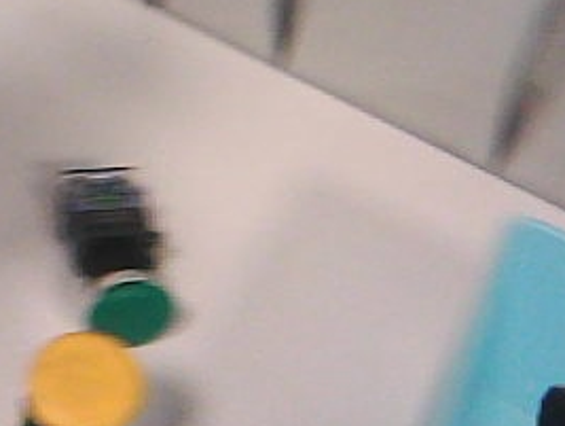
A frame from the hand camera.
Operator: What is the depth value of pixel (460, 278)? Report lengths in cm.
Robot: Roughly 51.6 centimetres
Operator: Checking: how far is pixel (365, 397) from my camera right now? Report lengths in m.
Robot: Roughly 0.461 metres
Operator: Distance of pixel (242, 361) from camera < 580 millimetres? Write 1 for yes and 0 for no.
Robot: 1
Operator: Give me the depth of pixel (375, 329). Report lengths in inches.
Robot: Roughly 19.1 inches
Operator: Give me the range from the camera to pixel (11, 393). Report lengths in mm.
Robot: Roughly 420 millimetres
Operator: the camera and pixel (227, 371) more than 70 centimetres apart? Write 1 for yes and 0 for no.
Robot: 0
